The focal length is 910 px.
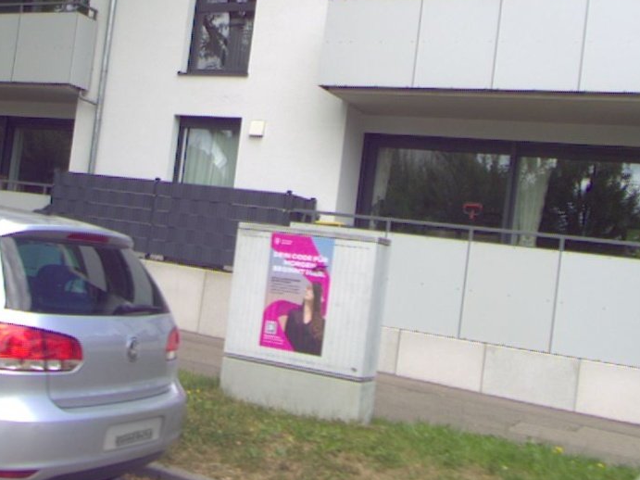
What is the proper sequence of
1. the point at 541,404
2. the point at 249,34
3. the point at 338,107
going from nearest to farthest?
the point at 541,404 → the point at 338,107 → the point at 249,34

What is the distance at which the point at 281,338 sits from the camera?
6875 millimetres

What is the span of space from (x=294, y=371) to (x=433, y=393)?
3702 mm

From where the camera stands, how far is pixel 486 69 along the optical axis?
36.4ft

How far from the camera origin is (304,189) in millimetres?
12811

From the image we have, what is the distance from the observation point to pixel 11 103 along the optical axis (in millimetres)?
15969

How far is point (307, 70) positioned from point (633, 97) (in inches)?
171

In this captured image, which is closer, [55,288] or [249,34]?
[55,288]

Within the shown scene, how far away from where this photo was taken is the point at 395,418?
833 cm

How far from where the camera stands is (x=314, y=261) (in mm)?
6858

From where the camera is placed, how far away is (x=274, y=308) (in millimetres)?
6929

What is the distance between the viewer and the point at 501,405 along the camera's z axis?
10.0m

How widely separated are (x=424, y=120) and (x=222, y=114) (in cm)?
287

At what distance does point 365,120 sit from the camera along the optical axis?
13317mm

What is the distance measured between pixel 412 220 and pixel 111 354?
9.70 m

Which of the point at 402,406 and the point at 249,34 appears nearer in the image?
the point at 402,406

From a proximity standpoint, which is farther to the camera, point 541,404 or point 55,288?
point 541,404

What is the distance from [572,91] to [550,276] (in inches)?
79.0

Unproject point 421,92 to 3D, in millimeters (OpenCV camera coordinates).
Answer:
(1205, -1738, 11477)

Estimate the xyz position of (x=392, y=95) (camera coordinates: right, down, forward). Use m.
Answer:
(0.86, -1.73, 11.62)

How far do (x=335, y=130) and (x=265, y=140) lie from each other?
3.53 ft

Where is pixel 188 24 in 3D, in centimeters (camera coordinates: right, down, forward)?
(-202, -316, 1377)

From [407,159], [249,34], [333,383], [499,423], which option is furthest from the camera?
[407,159]
